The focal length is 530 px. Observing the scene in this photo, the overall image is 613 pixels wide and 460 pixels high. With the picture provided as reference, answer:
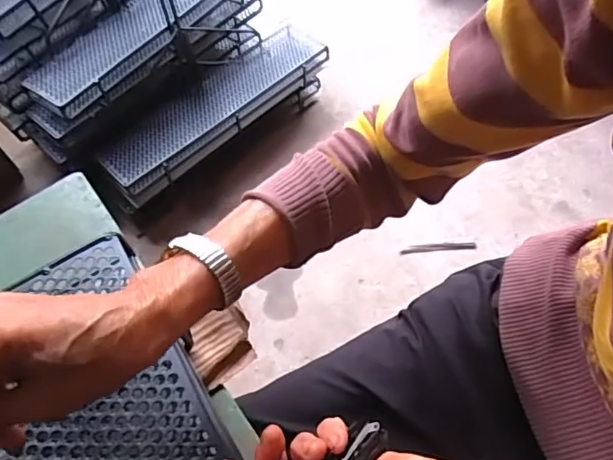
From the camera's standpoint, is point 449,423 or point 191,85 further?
point 191,85

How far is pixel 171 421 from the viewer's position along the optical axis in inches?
14.43

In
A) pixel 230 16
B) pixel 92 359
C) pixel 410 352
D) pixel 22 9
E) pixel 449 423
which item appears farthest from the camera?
pixel 230 16

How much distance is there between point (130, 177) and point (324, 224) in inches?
34.20

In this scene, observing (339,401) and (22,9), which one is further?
(22,9)

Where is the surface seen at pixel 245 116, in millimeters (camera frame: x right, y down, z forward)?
(-149, -277, 1284)

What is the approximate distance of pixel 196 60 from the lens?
4.220 feet

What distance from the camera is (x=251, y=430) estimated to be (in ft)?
1.438

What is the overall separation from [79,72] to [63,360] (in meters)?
1.012

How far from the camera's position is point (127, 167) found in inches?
45.45

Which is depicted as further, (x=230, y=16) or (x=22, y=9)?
(x=230, y=16)

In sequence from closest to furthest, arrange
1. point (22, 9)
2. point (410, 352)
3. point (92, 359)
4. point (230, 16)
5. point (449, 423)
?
point (92, 359) < point (449, 423) < point (410, 352) < point (22, 9) < point (230, 16)

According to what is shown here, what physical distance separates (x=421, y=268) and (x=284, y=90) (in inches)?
22.36

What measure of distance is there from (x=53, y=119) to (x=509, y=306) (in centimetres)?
101.1

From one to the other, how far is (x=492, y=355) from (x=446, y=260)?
0.724m

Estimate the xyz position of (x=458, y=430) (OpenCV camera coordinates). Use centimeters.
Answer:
(13.2, 17.5, 46.0)

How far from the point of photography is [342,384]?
0.526 meters

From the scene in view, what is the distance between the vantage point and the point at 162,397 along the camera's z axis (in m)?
0.375

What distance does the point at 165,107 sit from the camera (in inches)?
50.03

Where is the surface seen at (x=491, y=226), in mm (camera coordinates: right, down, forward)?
(416, -7, 1185)

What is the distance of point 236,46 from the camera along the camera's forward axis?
4.506 feet

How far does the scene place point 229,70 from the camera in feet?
4.384

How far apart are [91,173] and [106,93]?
0.633ft
